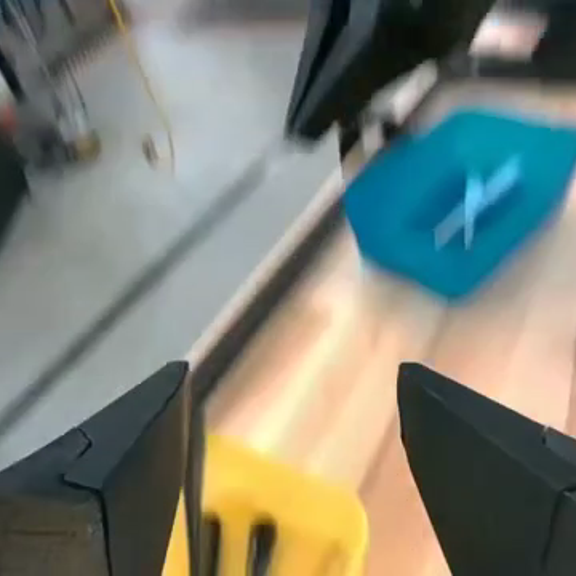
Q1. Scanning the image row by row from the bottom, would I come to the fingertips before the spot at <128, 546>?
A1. no

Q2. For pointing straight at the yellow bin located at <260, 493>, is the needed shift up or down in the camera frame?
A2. down

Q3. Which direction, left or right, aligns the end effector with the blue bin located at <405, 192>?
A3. right

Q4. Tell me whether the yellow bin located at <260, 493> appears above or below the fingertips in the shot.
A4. below

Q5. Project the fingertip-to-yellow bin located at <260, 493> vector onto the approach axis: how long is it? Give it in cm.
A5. 16.5

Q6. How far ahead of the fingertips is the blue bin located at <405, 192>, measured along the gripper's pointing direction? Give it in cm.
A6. 39.6

